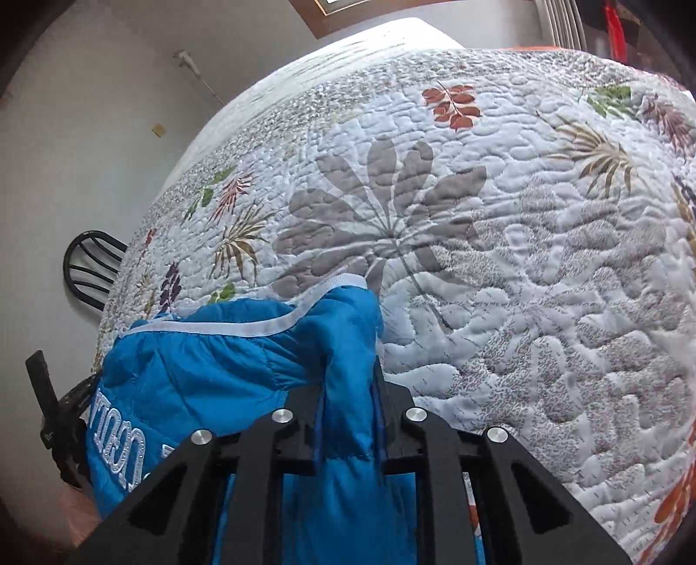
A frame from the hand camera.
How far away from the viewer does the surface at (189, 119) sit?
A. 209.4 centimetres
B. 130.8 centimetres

B

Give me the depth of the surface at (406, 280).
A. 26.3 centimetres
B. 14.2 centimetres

B

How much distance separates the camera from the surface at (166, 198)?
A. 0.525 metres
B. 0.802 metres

A

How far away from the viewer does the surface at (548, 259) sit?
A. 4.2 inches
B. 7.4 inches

A

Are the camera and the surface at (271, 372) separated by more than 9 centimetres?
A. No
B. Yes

B

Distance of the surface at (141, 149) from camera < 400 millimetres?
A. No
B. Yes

A

